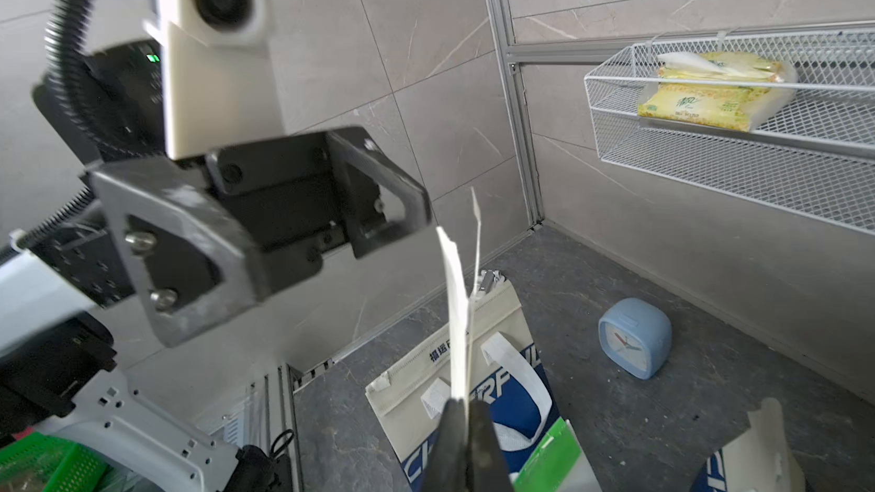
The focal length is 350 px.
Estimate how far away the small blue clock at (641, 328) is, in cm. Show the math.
Real span ≈ 11.3 cm
Edge pixels: (615, 362), (658, 308)
Apparent span = √((658 − 615)² + (362 − 308)²) = 69 px
Depth = focal length × real span / apparent span = 350 × 11.3 / 69 = 57.3 cm
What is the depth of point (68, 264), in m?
0.213
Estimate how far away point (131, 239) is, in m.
0.119
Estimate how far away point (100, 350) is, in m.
0.375
